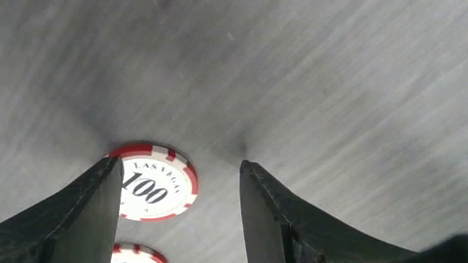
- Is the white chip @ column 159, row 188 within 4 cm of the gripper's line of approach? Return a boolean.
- true
